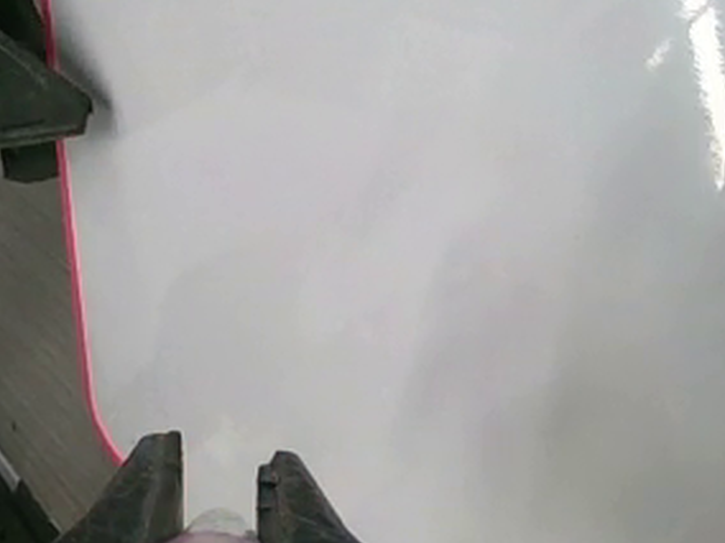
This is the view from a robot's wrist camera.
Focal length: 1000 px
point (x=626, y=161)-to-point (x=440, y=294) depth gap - 0.049 metres
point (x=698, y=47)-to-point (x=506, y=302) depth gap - 0.047 metres
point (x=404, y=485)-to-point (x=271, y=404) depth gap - 0.047 metres
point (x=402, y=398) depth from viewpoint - 0.244 metres
